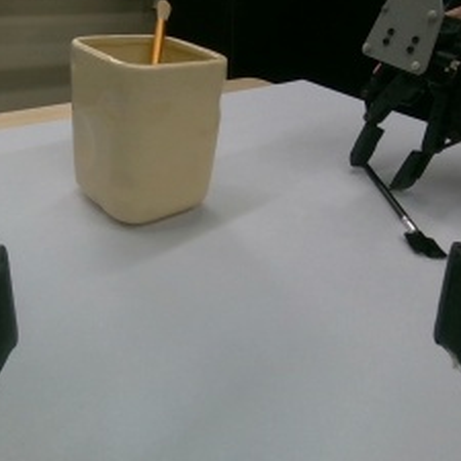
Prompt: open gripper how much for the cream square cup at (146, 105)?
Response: My estimate is 97 millimetres.

